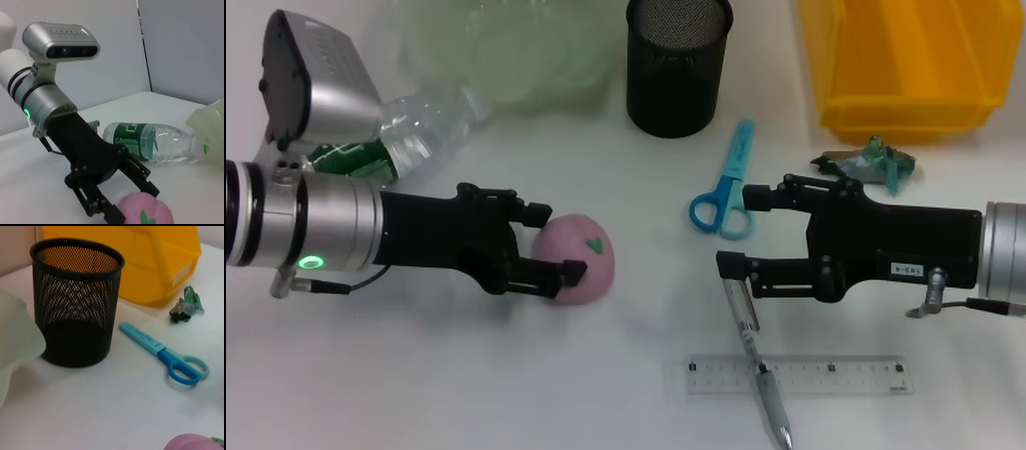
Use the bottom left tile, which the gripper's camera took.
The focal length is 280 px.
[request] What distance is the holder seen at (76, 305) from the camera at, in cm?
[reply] approximately 25.0 cm
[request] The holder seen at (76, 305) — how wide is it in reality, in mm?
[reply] approximately 76 mm
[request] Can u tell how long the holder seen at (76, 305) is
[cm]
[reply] approximately 13.0 cm
